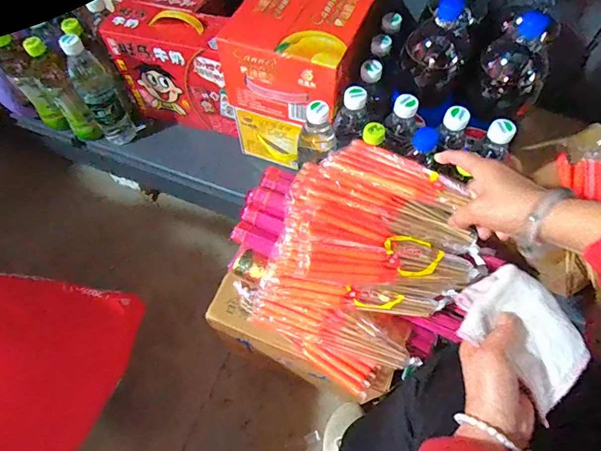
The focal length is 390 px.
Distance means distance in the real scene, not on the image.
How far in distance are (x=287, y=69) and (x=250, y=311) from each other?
14.88 inches

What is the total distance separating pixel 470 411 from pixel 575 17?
61.4 centimetres

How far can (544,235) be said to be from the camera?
13.93 inches

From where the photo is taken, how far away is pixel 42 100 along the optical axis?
32.98 inches

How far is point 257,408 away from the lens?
0.833 meters

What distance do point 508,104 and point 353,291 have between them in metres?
0.347

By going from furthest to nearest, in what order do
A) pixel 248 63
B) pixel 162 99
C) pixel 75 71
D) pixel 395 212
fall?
pixel 162 99, pixel 75 71, pixel 248 63, pixel 395 212

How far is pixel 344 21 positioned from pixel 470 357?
0.513 meters

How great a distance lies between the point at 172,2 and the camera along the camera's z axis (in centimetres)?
77.9

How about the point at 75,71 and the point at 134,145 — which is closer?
the point at 75,71

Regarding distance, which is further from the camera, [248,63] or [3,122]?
[3,122]

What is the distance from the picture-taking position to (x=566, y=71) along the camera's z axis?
2.151 feet

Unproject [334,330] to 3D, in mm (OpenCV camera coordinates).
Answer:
(49, 153, 574)

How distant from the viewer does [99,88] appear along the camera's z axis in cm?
77.1

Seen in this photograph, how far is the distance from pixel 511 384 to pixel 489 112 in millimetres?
387

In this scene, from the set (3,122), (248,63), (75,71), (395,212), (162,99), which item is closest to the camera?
(395,212)

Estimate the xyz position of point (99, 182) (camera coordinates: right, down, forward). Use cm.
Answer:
(-55.4, -11.9, 109.1)

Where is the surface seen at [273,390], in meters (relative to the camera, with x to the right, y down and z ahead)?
(-0.057, 0.350, 0.837)

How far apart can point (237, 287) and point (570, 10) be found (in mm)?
672

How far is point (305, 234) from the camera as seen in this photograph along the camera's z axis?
516 millimetres

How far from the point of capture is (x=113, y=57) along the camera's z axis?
0.782 metres

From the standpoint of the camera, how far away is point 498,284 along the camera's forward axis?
1.364 ft

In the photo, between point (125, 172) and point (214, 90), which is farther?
point (125, 172)
